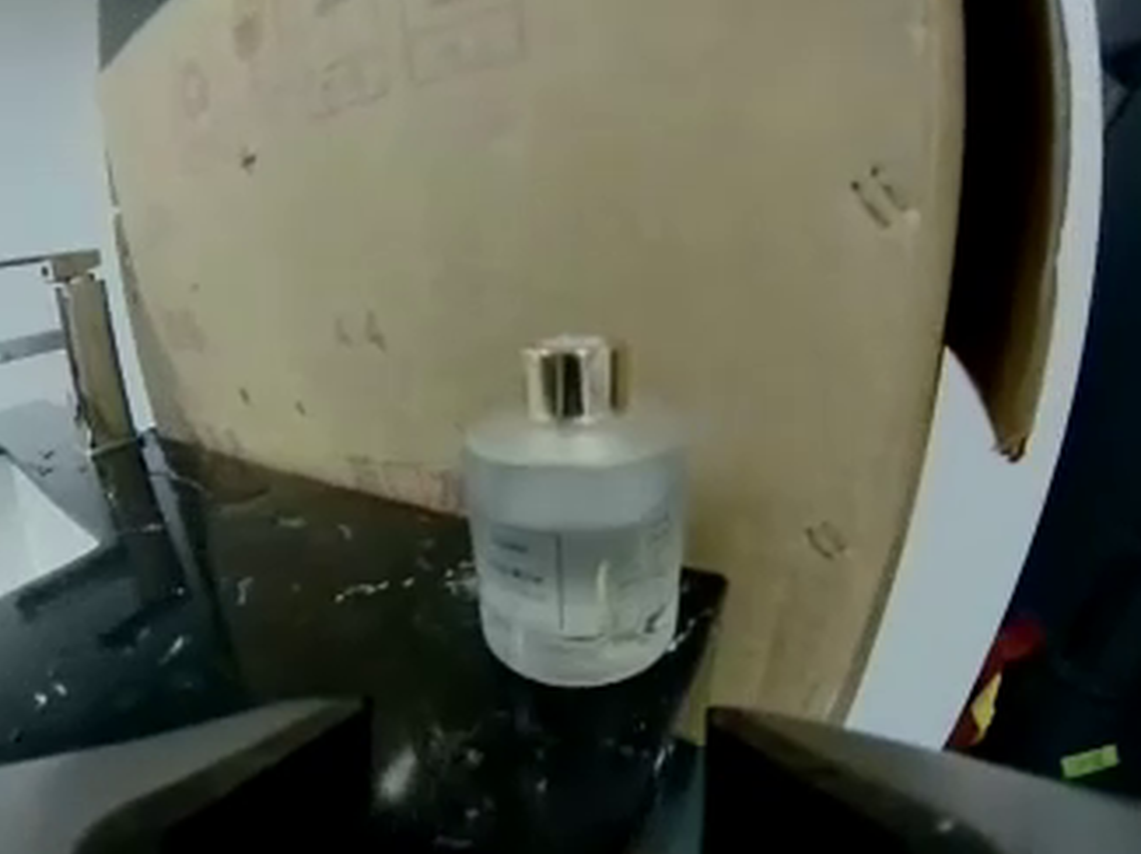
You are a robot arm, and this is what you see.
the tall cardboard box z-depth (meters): 0.161
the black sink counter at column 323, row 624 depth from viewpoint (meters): 0.187
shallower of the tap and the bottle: bottle
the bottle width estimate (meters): 0.060
